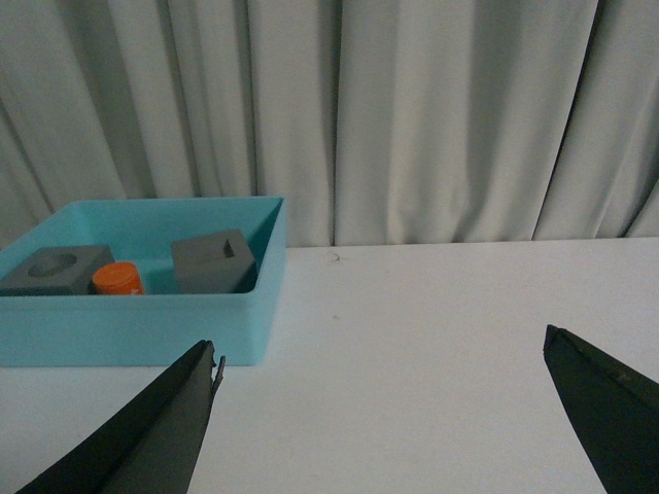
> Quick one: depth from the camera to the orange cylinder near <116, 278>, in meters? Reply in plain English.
From the lens, the orange cylinder near <116, 278> is about 0.451 m away.
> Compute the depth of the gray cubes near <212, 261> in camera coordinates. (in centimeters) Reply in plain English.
The range from the camera to the gray cubes near <212, 261> is 47.2 cm.
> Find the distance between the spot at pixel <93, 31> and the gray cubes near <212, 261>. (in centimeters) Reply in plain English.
distance from the spot at pixel <93, 31> to the gray cubes near <212, 261> is roughly 32.6 cm
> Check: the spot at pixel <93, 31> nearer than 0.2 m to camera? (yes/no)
no
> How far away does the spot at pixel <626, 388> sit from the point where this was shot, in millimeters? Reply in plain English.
In this image, the depth of the spot at pixel <626, 388> is roughly 75 mm.
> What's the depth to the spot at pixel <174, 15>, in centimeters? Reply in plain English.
The spot at pixel <174, 15> appears at a camera distance of 46.8 cm.
